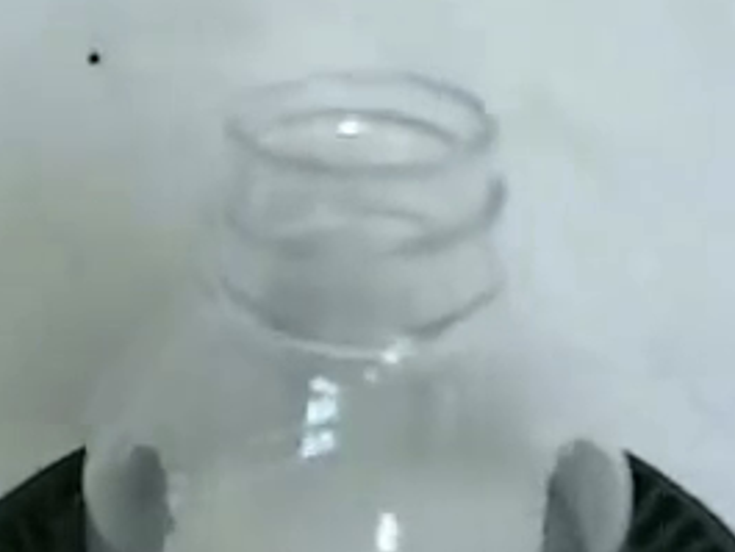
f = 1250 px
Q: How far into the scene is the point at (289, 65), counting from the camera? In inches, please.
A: 4.4in
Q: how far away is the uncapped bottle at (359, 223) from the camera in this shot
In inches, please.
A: 4.5in
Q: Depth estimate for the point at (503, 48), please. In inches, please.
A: 4.4in
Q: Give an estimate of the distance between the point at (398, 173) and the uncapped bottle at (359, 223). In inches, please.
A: 0.2in
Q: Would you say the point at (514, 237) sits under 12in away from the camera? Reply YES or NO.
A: YES
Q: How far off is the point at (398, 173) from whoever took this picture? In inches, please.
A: 4.5in
